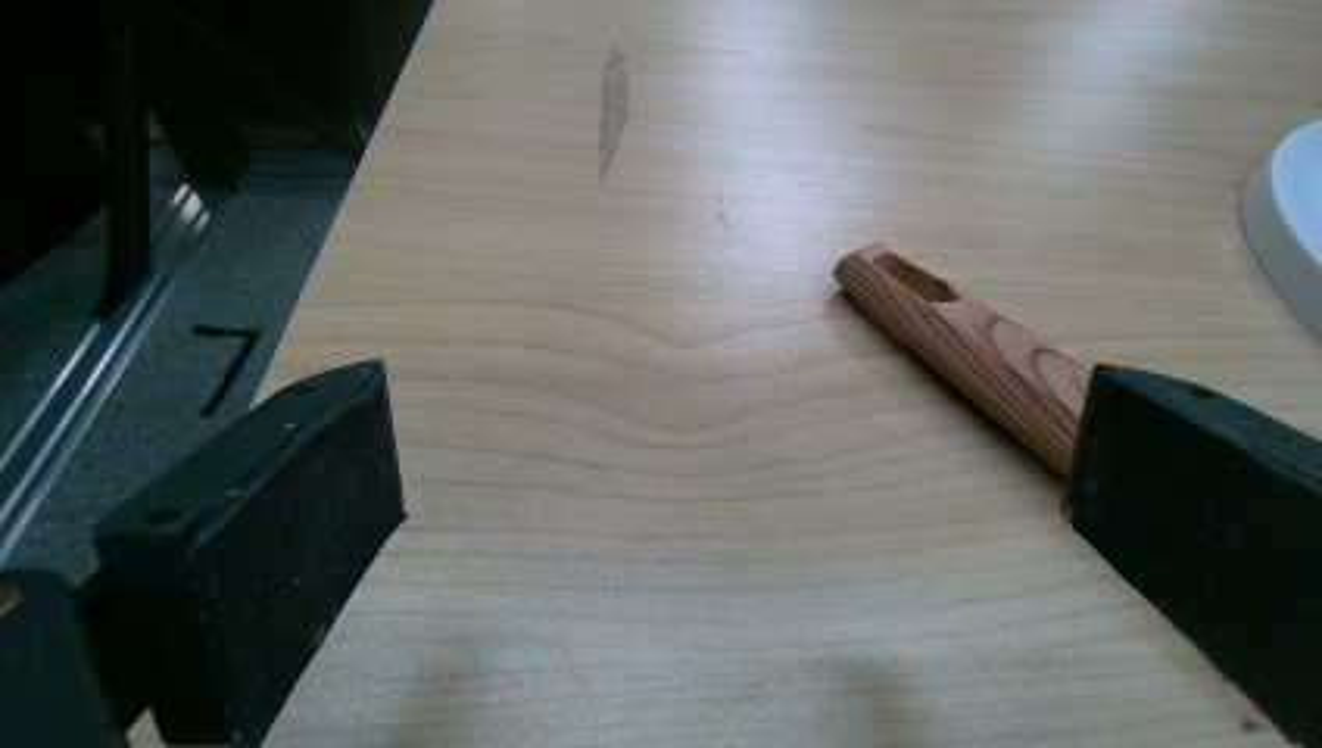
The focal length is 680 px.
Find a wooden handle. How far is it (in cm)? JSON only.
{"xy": [1027, 381], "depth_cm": 14.3}
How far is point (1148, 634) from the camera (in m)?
0.122
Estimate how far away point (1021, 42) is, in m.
0.298
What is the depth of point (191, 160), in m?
1.240
